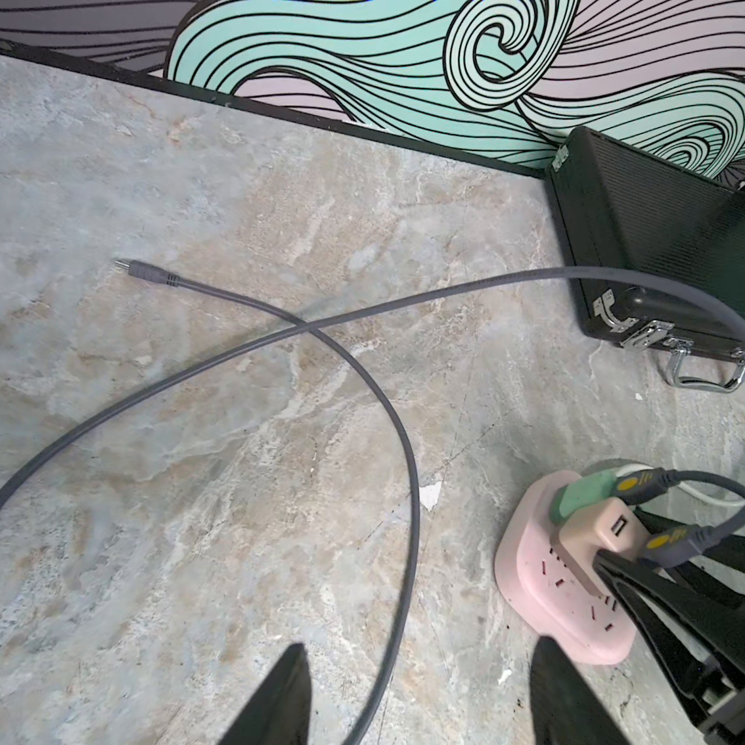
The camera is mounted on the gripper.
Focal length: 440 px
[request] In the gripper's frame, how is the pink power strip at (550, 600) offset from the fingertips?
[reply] 3.1 inches to the right / 5.3 inches down / 5.0 inches forward
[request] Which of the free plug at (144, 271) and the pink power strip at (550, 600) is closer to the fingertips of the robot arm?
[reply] The pink power strip
